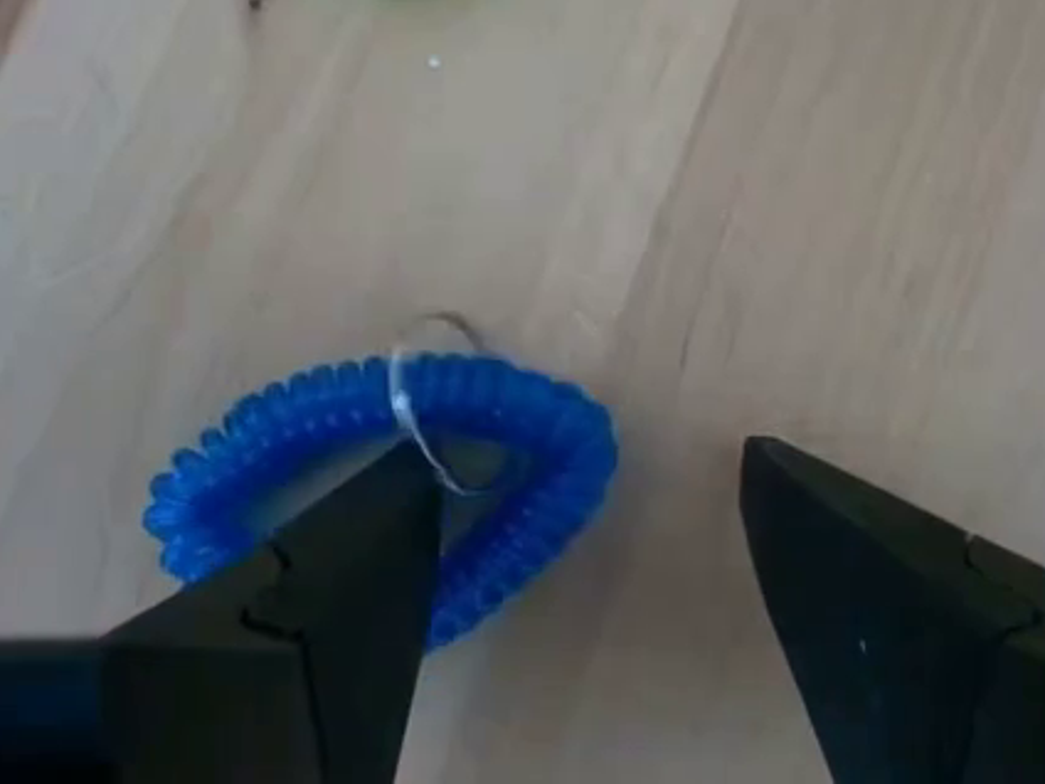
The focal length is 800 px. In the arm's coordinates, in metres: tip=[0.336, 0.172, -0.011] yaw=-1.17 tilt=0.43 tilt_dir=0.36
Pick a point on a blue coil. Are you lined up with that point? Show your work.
Blue coil: at (484, 400)
Spot straight below the gripper: (604, 472)
Offset right in the picture: about -0.017 m
Offset up in the picture: about 0.009 m
Picture right, in the arm's axes = (cos(yaw), sin(yaw)) = (cos(-1.17), sin(-1.17)) = (0.390, -0.921)
Picture up, in the arm's axes = (-sin(yaw), cos(yaw)) = (0.921, 0.390)
Move = offset right * picture right + offset up * picture up = -0.017 * (0.390, -0.921) + 0.009 * (0.921, 0.390) = (0.002, 0.019) m
Goal = tip + move = (0.336, 0.172) + (0.002, 0.019) = (0.338, 0.191) m
Length of the move = sqrt(0.002^2 + 0.019^2) = 0.019 m
Lined up (within 0.02 m)? 0.019 < 0.02, so yes
